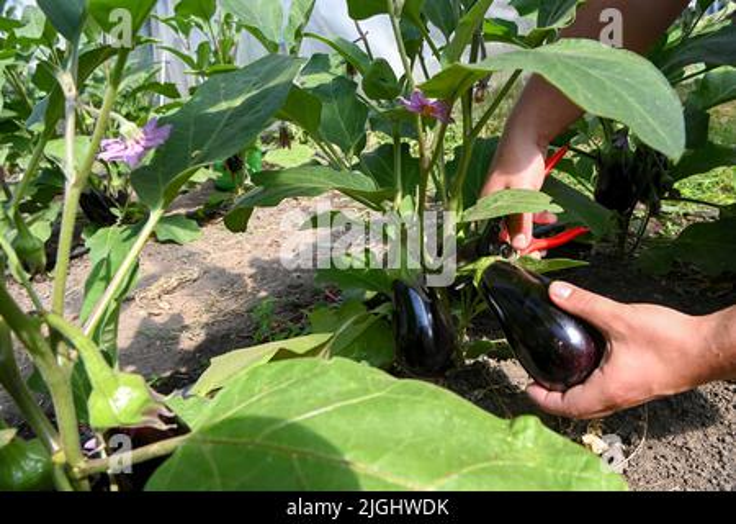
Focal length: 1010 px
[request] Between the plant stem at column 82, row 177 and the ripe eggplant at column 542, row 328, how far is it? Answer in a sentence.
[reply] They're about 40.2 cm apart.
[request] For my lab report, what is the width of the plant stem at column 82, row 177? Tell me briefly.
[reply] Roughly 1.2 cm.
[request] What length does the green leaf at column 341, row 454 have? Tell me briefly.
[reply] 25.5 cm, roughly.
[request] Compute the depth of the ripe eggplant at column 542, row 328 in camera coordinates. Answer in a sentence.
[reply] The depth is 87.0 cm.
